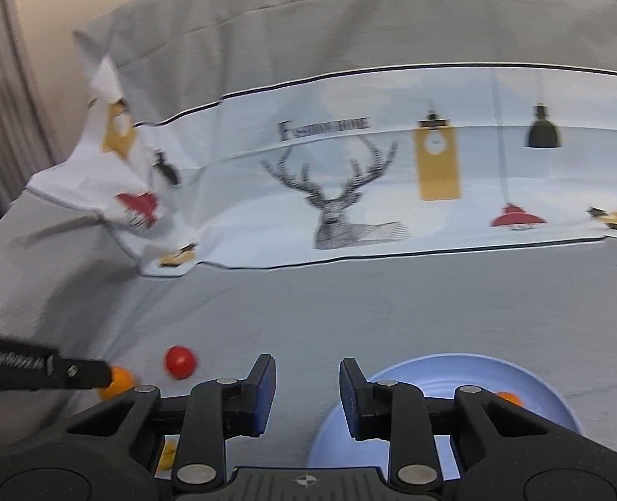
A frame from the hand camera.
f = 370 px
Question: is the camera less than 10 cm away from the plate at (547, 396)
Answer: No

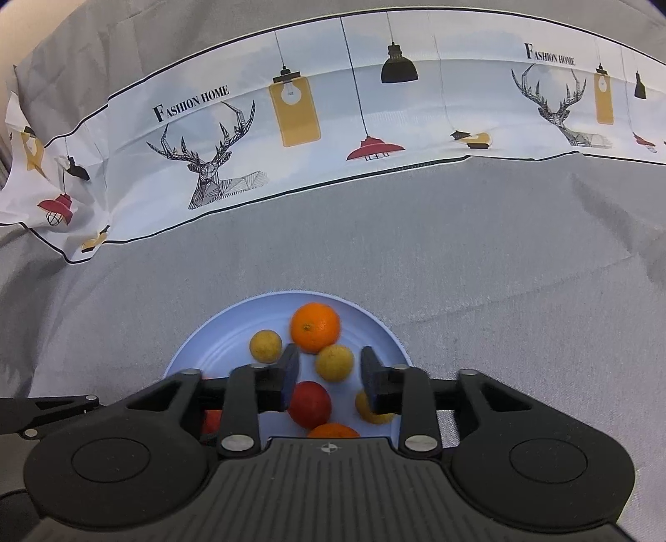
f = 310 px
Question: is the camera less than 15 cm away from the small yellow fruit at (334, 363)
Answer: No

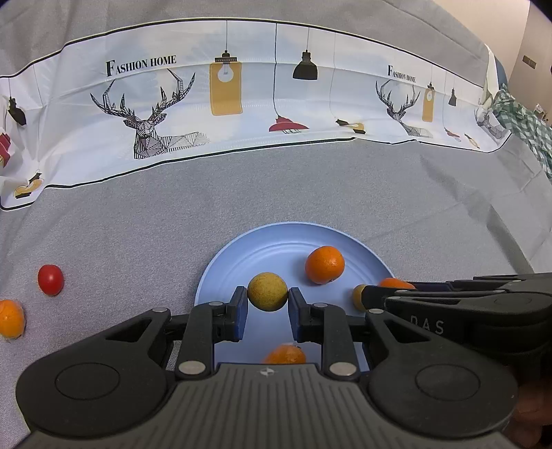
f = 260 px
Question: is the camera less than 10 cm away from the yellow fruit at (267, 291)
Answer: No

